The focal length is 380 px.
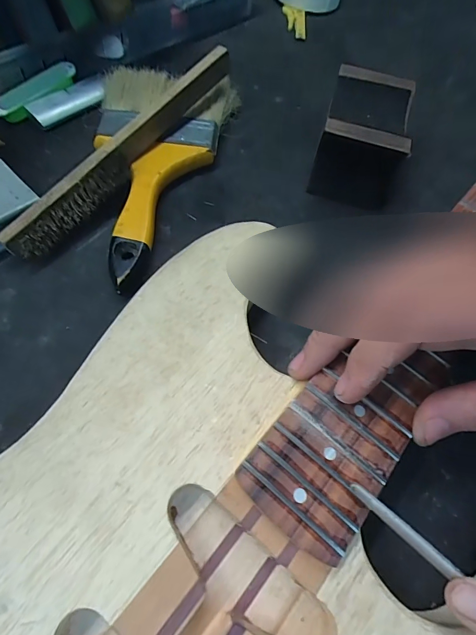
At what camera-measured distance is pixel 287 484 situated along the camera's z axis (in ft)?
0.56

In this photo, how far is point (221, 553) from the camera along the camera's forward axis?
0.584 feet

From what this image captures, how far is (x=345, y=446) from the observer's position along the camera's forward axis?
0.18m

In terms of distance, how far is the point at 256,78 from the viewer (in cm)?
38.7

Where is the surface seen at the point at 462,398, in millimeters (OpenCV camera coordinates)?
(109, 39, 182)

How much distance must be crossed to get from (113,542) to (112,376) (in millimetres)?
74

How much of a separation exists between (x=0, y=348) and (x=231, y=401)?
15.1 centimetres

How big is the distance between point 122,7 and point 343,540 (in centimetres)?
41.1

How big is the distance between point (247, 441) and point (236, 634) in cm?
7.5

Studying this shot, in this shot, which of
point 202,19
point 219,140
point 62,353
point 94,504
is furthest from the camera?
point 202,19

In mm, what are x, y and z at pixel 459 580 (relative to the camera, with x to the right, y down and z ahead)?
(88, 104, 149)

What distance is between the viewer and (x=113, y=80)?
0.33 m

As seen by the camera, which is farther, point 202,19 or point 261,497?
point 202,19

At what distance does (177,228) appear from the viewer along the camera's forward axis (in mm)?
288

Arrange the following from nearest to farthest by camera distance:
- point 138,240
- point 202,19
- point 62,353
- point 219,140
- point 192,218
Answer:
point 62,353 → point 138,240 → point 192,218 → point 219,140 → point 202,19

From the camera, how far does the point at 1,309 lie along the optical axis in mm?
245

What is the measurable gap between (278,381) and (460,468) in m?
0.12

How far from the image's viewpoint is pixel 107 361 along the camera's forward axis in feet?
0.64

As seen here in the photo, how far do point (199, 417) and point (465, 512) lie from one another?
0.533ft

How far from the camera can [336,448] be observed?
0.590ft

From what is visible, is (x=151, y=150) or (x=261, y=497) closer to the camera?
(x=261, y=497)

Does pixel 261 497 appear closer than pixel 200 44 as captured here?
Yes

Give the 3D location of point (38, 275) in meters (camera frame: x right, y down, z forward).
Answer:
(-0.137, -0.029, 0.259)
